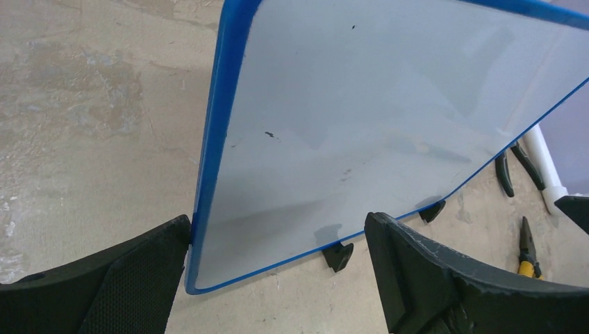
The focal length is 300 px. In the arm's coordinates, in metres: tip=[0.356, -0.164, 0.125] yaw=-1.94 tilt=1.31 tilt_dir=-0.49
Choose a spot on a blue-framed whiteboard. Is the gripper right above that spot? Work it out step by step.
Blue-framed whiteboard: pixel (375, 94)
Going straight down, the gripper lands at: (270, 226)
Error right in the picture: about 0.013 m
Error up in the picture: about 0.038 m
Picture right, in the arm's axes = (cos(yaw), sin(yaw)) = (cos(-1.94), sin(-1.94)) = (-0.361, -0.933)
Picture up, in the arm's axes = (-sin(yaw), cos(yaw)) = (0.933, -0.361)
Move = error right * picture right + error up * picture up = 0.013 * (-0.361, -0.933) + 0.038 * (0.933, -0.361) = (0.031, -0.026) m
Target = tip + move = (0.356, -0.164) + (0.031, -0.026) = (0.387, -0.190) m
Distance to move = sqrt(0.031^2 + (-0.026)^2) = 0.040 m
Lined up (within 0.02 m)? 0.040 >= 0.02, so no
